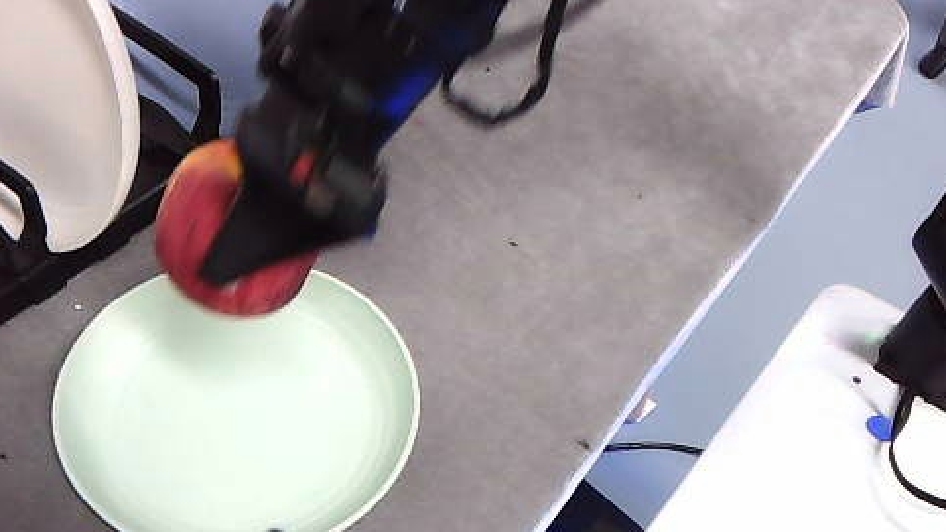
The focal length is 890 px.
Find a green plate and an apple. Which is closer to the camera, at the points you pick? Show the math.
Green plate: at (211, 430), depth: about 50.8 cm
Apple: at (207, 180), depth: about 36.7 cm
Compare the depths: 36.7 < 50.8
Answer: apple
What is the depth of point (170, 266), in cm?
38.9
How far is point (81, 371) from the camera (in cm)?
50.2
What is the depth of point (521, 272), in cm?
60.1
